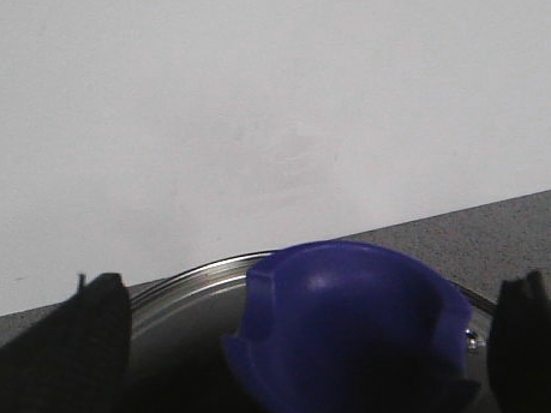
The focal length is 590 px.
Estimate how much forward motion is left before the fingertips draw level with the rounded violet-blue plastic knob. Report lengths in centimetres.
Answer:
1.9 centimeters
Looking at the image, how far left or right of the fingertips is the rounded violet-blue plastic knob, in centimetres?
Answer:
0.8 centimeters right
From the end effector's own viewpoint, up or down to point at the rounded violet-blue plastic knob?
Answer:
down
